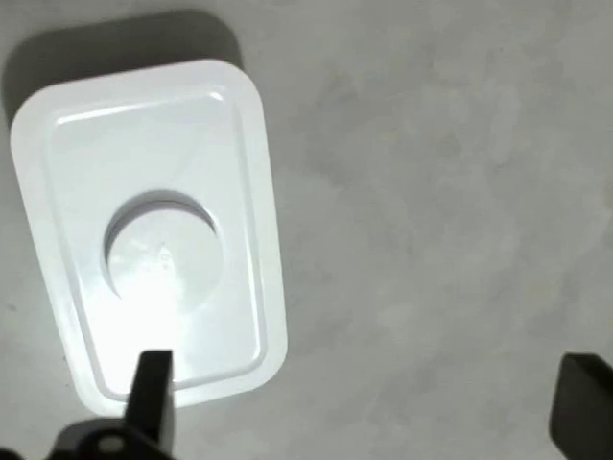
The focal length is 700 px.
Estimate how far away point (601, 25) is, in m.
0.342
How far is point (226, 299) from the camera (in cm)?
32.4
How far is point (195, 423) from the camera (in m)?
0.388
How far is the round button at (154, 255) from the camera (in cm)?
29.5
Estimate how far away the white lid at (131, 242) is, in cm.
30.0
